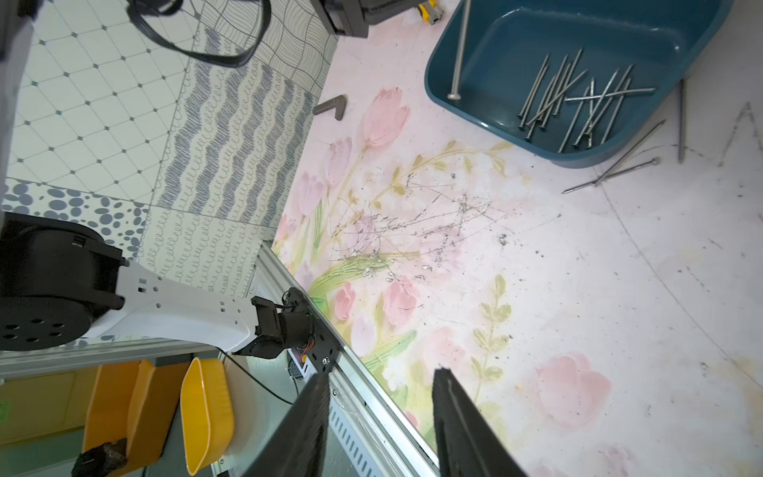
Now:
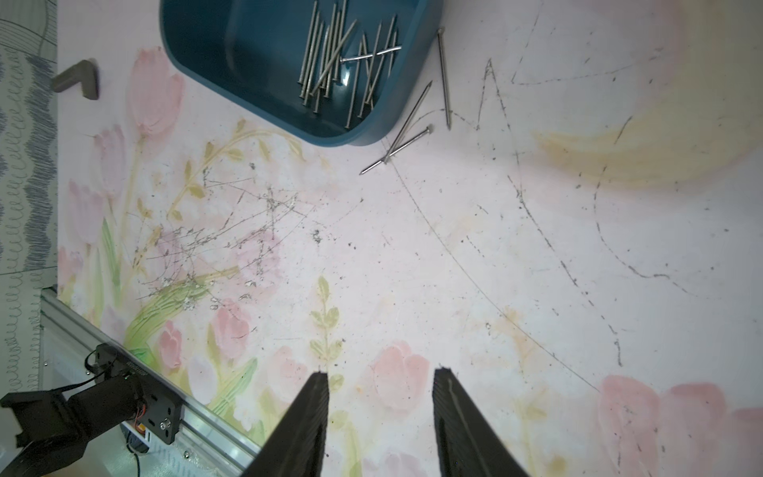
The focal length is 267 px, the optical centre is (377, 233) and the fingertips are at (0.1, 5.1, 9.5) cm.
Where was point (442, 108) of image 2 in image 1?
[674, 144]
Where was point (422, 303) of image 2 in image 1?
[614, 323]
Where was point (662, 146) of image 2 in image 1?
out of view
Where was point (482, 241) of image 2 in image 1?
[709, 276]
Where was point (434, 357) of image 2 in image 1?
[619, 381]
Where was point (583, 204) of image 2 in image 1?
out of view
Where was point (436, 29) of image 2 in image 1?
[682, 75]
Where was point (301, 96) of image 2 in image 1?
[519, 125]
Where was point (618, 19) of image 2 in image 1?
out of view
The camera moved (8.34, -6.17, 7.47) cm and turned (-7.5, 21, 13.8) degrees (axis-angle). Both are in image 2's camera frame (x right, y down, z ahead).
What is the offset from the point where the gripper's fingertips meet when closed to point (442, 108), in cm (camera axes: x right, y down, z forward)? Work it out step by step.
Match in image 1: (674, 144)
Lens distortion: small
Corrected for the turn = (674, 144) rotated by (7.5, -21, -13.8) degrees = (499, 85)
Disparity in x = 499 - 442 = 57 px
Pixels from centre = 499 - 377 = 122 px
Depth = (focal length * move right - pixels from centre * move ahead) / disparity = (267 * 8.34 - 122 * 7.47) / 57 = (2226.78 - 911.34) / 57 = 1315.44 / 57 = 23.1 cm
Right of the camera ~ 5.6 cm
Down from the camera ~ -10.1 cm
From the fingertips = (right, down, depth) - fingertips = (5.6, -10.1, 23.1) - (0.1, 5.1, 9.5) = (5.5, -15.2, 13.6) cm
Between the fingers? no
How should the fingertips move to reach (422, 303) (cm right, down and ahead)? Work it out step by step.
Match in image 1: (614, 323)
Lens distortion: small
Corrected for the turn = (614, 323) rotated by (7.5, -21, -13.8) degrees = (482, 236)
Disparity in y = 236 - 303 = -67 px
Pixels from centre = 236 - 233 = 3 px
Depth = (focal length * move down - pixels from centre * move ahead) / disparity = (267 * (-6.17) - 3 * 7.47) / (-67) = (-1647.39 - 22.41) / (-67) = -1669.8 / (-67) = 24.9 cm
Right of the camera ~ 4.2 cm
Down from the camera ~ 6.2 cm
From the fingertips = (right, down, depth) - fingertips = (4.2, 6.2, 24.9) - (0.1, 5.1, 9.5) = (4.1, 1.1, 15.4) cm
Between the fingers? no
